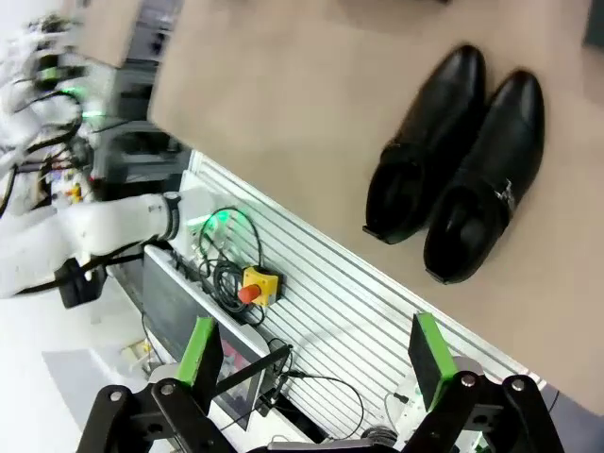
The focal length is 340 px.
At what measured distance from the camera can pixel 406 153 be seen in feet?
1.18

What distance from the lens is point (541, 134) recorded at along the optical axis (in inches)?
12.25

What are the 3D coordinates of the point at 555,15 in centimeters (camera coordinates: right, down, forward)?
(31.8, -27.4, 27.8)

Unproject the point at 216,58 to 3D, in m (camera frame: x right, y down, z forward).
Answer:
(-0.187, -0.379, 0.662)

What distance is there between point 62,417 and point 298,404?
6.238ft

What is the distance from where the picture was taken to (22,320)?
2019 mm

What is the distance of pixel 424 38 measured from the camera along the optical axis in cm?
39.9

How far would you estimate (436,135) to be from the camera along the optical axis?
34.8 centimetres

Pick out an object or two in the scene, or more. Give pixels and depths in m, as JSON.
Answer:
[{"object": "yellow emergency-stop box", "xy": [252, 280], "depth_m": 0.778}, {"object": "slatted panel", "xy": [321, 310], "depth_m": 0.747}]

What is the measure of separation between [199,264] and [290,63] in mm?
594

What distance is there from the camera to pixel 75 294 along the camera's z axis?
7.234 ft

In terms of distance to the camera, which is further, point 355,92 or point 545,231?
point 355,92

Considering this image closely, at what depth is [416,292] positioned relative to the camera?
0.46 metres

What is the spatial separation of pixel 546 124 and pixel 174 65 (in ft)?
2.70

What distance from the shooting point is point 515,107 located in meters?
0.31

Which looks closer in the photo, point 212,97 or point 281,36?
point 281,36

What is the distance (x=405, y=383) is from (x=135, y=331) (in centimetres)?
285.1
